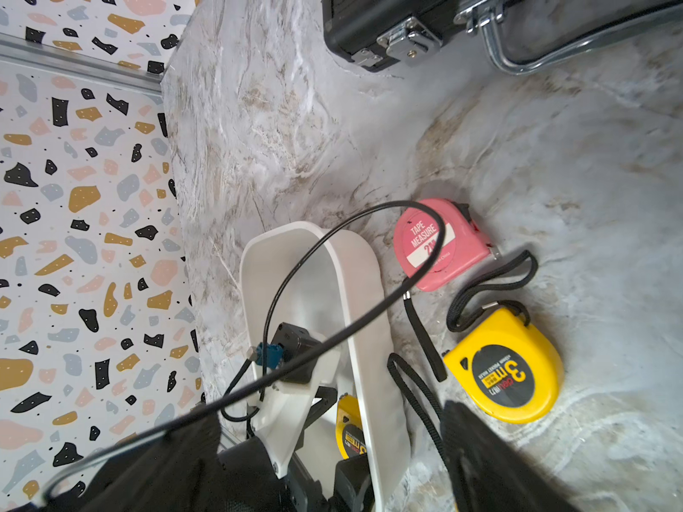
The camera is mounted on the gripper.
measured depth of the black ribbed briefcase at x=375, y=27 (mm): 179
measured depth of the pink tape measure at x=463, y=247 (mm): 194
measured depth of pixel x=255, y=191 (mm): 400
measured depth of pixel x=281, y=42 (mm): 326
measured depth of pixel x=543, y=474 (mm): 195
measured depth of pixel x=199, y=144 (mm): 514
